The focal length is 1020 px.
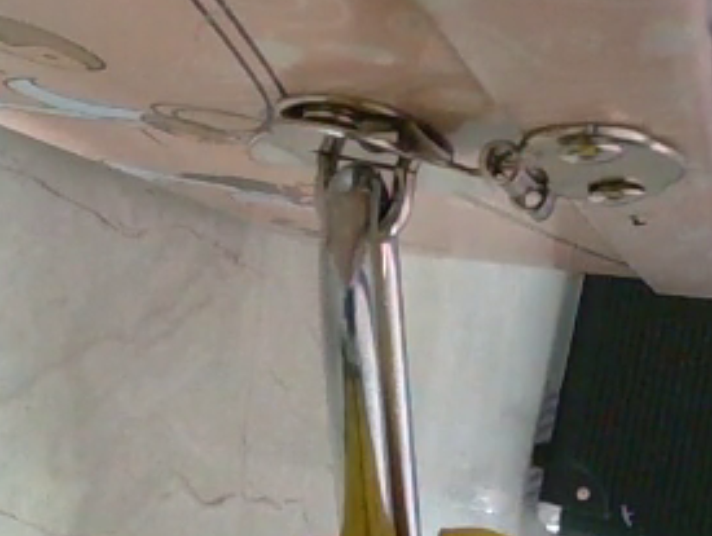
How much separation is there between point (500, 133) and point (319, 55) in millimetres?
19

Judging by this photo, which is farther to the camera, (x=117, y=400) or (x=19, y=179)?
(x=117, y=400)

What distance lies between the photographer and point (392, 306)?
3.04 inches

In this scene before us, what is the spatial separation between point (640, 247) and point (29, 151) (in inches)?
3.47

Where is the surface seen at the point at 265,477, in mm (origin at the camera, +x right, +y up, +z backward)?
(-21, -49, -245)

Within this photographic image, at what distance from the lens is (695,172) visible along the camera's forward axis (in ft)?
0.290

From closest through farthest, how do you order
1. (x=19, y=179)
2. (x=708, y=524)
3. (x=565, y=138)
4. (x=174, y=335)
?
(x=565, y=138) < (x=19, y=179) < (x=174, y=335) < (x=708, y=524)

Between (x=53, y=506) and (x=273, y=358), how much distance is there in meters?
0.076

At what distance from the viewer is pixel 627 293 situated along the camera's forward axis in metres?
0.542

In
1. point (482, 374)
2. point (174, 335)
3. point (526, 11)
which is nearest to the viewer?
point (526, 11)

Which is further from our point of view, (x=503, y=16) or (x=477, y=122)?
(x=477, y=122)

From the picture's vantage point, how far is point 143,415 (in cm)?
19.2

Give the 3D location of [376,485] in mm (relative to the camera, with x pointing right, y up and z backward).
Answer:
(2, -16, -77)

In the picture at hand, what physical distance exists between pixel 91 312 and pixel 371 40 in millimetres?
114

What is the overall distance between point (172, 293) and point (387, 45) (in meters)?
0.130

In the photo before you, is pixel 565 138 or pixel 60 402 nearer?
pixel 565 138

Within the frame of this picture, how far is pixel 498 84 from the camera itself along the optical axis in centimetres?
7.3

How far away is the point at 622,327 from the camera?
53.9 cm

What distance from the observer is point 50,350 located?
0.163 meters

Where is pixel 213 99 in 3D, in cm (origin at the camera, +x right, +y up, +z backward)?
(-1.3, 1.6, -9.5)

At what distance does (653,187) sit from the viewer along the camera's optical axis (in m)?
0.093

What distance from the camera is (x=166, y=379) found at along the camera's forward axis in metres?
0.196

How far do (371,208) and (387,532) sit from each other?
24mm
